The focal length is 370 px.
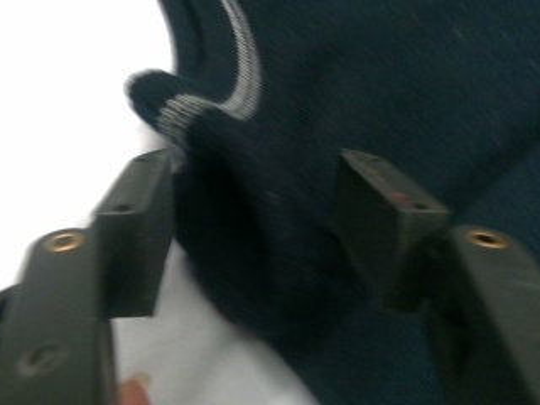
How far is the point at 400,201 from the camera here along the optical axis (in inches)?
3.36

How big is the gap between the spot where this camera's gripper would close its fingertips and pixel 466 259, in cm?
5.7

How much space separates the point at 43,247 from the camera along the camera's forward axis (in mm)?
68

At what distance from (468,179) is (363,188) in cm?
9.7

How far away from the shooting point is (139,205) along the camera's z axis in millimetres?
79

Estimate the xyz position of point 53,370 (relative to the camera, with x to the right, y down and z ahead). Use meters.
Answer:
(-0.029, 0.023, 0.046)

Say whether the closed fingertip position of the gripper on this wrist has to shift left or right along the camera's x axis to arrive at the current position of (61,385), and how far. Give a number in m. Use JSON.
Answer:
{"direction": "left", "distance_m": 0.022}

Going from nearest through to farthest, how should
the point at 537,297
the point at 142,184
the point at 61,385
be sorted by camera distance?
the point at 61,385
the point at 537,297
the point at 142,184

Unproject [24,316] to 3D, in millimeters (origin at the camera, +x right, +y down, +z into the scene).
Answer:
(-38, 18, 54)

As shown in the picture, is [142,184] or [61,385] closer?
[61,385]

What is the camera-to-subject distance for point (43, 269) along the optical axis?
63 millimetres

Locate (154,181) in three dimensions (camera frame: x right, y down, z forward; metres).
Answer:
(-0.029, -0.005, 0.089)

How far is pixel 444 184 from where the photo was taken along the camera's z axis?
16.9 cm

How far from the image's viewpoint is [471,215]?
16.6 cm

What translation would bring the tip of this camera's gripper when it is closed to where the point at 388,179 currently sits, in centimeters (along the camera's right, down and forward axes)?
(3.5, -0.1, -1.1)

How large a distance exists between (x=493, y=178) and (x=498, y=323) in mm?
133

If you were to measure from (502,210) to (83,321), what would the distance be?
0.173 metres

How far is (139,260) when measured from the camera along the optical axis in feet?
0.254

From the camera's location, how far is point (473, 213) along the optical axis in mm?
166

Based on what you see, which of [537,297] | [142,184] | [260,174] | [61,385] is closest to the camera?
[61,385]

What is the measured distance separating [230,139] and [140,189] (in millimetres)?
36

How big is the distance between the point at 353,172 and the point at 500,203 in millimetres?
103

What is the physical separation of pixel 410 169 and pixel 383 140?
17 mm

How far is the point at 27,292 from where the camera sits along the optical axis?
0.058 meters

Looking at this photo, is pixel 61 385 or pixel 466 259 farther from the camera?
pixel 466 259

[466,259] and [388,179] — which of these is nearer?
[466,259]
